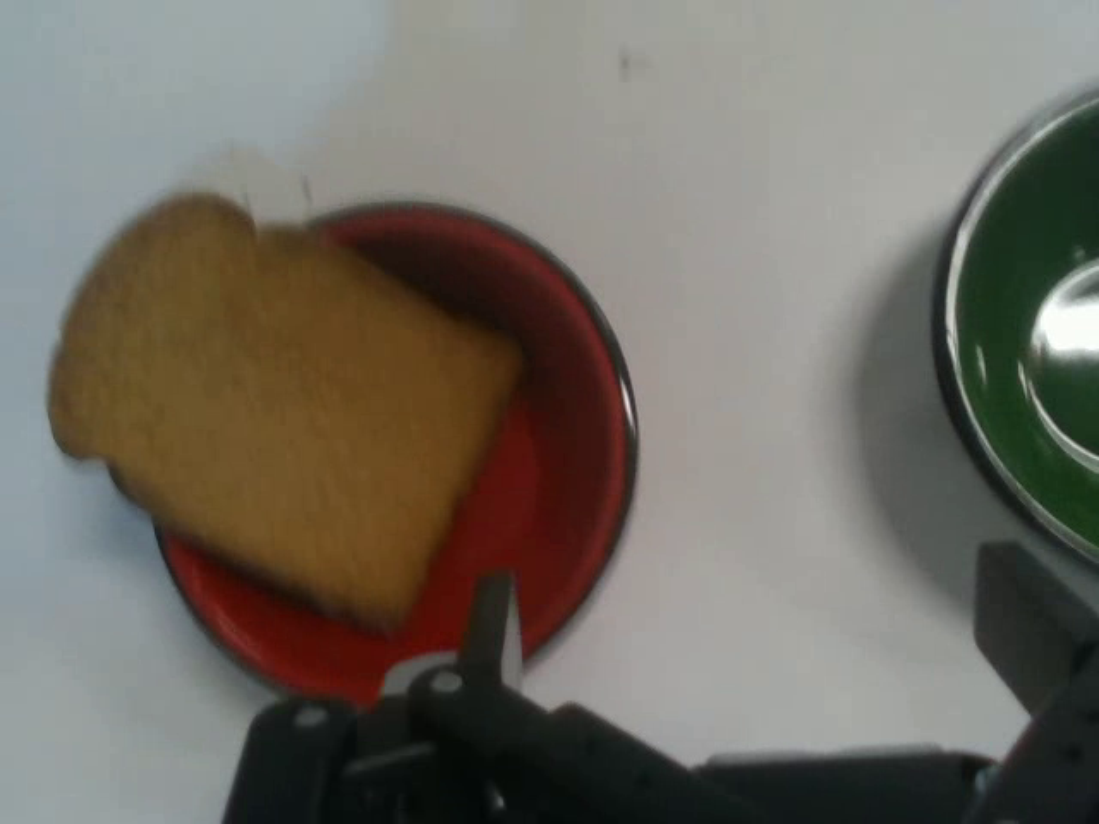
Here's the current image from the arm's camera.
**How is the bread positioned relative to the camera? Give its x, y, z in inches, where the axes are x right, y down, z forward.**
(-3.1, -0.1, 12.2)

